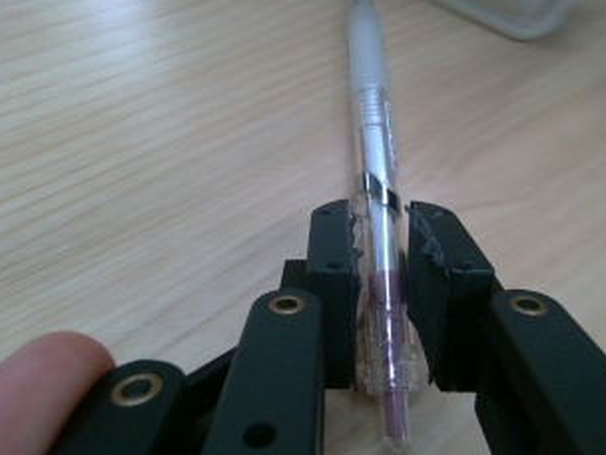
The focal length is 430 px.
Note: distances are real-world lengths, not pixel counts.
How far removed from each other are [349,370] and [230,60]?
0.357 ft

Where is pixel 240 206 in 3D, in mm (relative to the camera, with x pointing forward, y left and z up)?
(119, 17, 6)

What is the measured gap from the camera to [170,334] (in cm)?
10.3

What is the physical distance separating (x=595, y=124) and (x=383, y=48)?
79 mm

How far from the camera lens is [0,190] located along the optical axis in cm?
11.7

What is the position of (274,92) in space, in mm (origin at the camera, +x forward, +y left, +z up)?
(138, 9, 42)

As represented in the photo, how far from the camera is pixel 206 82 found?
13.8cm

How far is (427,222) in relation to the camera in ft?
0.279

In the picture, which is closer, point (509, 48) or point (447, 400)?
point (447, 400)

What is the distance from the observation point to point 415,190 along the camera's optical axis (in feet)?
0.409

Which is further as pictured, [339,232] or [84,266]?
[84,266]

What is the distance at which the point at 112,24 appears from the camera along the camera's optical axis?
0.480ft

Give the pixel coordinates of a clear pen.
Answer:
[377, 240]

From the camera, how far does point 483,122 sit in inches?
5.49

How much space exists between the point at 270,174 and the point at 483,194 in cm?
6.4

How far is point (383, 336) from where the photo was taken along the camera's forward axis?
8.7 centimetres

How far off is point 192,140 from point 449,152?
0.078 meters
